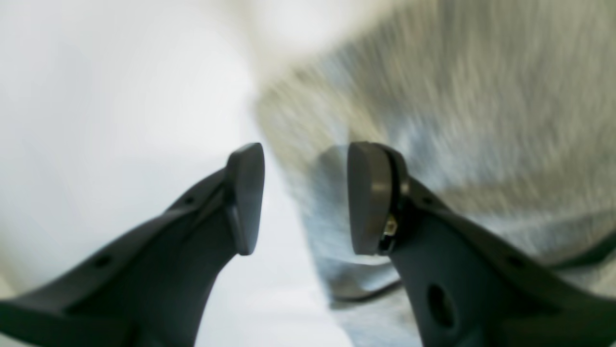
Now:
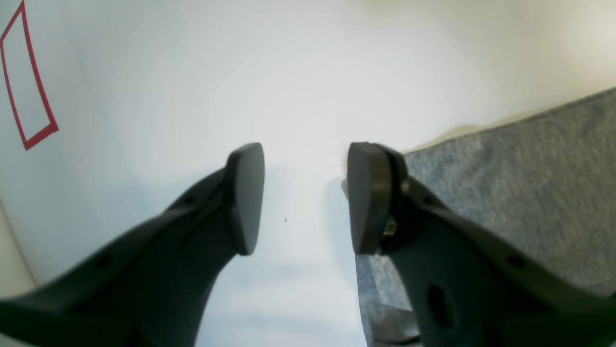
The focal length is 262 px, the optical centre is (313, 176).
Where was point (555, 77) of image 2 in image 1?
out of view
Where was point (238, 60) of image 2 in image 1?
out of view
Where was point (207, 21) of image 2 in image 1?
out of view
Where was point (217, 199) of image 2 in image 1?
on the gripper
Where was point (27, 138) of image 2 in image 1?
out of view
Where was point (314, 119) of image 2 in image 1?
[228, 13]
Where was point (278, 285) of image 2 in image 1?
hidden
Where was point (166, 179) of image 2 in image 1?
[82, 130]
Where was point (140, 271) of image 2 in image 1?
on the gripper
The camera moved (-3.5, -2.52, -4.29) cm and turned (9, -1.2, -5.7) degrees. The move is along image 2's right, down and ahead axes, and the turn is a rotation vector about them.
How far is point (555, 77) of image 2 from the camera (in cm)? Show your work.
Match in image 1: out of view, so can't triangulate
Depth by eye ≈ 14.1 cm
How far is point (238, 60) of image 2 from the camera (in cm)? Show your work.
Match in image 1: out of view, so can't triangulate
Depth by eye ≈ 20.2 cm
